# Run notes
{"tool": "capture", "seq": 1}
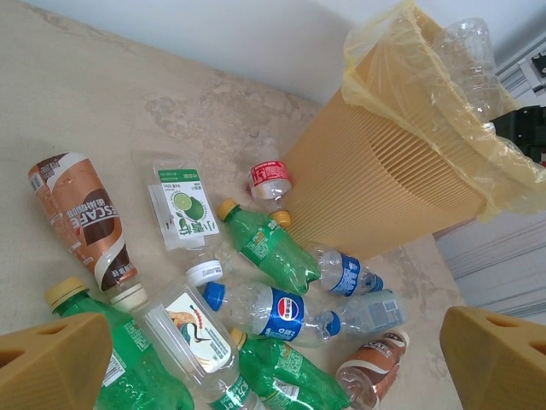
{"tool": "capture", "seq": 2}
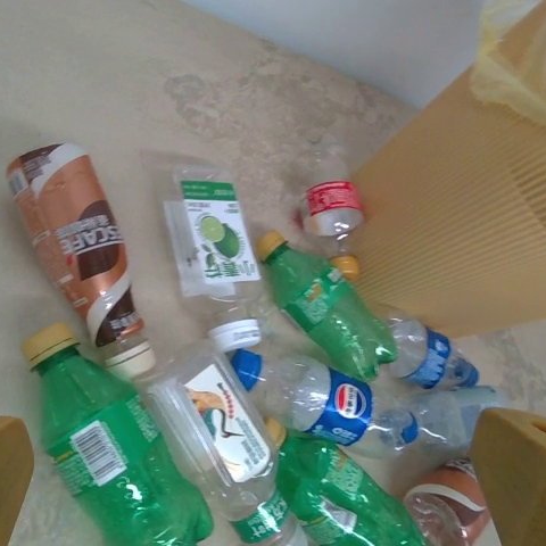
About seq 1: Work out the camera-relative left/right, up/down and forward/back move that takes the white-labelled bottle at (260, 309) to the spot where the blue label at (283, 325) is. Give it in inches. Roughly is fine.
right: 1; down: 1; forward: 0
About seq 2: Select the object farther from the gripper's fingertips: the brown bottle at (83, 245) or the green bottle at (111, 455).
brown bottle
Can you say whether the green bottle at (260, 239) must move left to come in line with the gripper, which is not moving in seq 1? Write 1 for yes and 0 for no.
0
